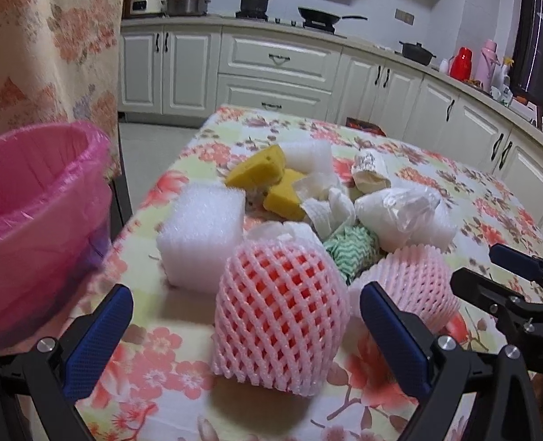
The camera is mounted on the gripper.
As for the surface at 56,141 and the surface at 364,26, the farther away is the surface at 364,26.
The depth at the surface at 137,205 is 44.7 inches.
In this image, the depth of the surface at 218,135 is roughly 16.7 inches.
In camera coordinates, the surface at 471,188 has a depth of 18.7 inches.
A string stretched from the surface at 360,76 to the surface at 218,135 would measure 57.0 inches.
